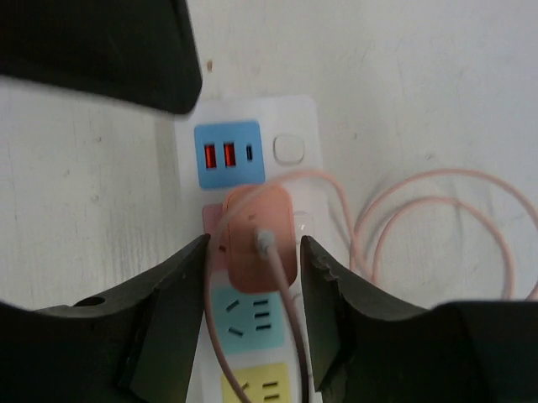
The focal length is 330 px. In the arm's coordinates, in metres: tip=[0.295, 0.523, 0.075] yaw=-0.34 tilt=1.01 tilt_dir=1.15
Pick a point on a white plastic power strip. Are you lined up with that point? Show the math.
White plastic power strip: pixel (287, 119)
Spot straight below the gripper: (255, 242)
Gap right in the image ≈ 0.018 m
Gap up in the image ≈ 0.068 m
Image right, in the arm's axes = (cos(yaw), sin(yaw)) = (cos(-0.34), sin(-0.34)) = (0.943, -0.333)
Image up, in the arm's axes = (-sin(yaw), cos(yaw)) = (0.333, 0.943)
Move = gap right * image right + gap up * image up = 0.018 * (0.943, -0.333) + 0.068 * (0.333, 0.943) = (0.040, 0.058) m
New position = tip + move = (0.295, 0.523) + (0.040, 0.058) = (0.335, 0.581) m
Distance to move = sqrt(0.040^2 + 0.058^2) = 0.070 m
Lined up (within 0.02 m)? 0.070 >= 0.02, so no
